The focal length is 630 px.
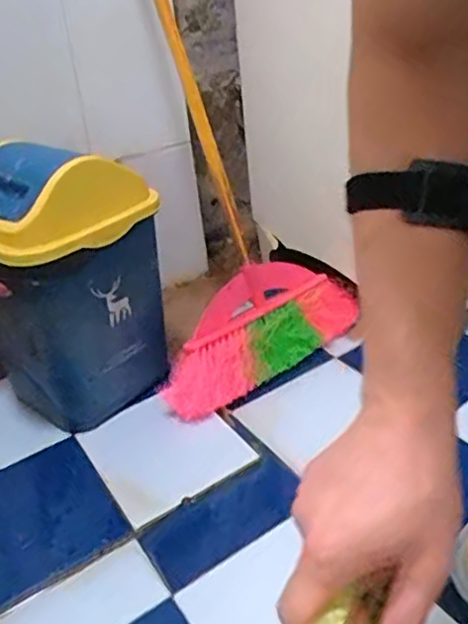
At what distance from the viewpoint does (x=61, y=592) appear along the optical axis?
0.707 metres

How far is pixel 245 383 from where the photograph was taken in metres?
0.944

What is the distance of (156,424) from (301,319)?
0.276 metres

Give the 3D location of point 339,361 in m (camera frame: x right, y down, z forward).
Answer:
(0.172, 0.078, 1.036)

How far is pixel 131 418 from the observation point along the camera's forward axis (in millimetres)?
957

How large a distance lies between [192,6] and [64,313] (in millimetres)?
655

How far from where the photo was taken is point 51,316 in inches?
30.99

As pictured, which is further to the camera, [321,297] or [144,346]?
[321,297]

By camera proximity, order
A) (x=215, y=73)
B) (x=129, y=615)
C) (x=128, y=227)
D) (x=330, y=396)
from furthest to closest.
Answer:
(x=215, y=73) > (x=330, y=396) > (x=128, y=227) > (x=129, y=615)

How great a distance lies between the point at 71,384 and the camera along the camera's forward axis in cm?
87.2

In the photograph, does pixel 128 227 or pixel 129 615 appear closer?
pixel 129 615

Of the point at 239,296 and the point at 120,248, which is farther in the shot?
the point at 239,296

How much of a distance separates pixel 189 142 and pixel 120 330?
0.498 m

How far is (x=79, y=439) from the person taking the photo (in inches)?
36.14

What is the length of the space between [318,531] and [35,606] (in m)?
0.476

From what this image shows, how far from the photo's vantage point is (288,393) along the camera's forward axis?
992 mm

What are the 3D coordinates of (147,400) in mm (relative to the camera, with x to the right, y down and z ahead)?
(-128, 128, 965)

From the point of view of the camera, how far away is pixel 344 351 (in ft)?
3.419

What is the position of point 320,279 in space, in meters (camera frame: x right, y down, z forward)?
(0.146, -0.056, 1.059)

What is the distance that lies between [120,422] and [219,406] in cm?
15.0

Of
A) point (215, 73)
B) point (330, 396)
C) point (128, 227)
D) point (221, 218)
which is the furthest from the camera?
point (221, 218)

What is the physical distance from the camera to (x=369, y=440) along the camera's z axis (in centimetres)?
34.1

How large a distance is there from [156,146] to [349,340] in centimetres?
50.2
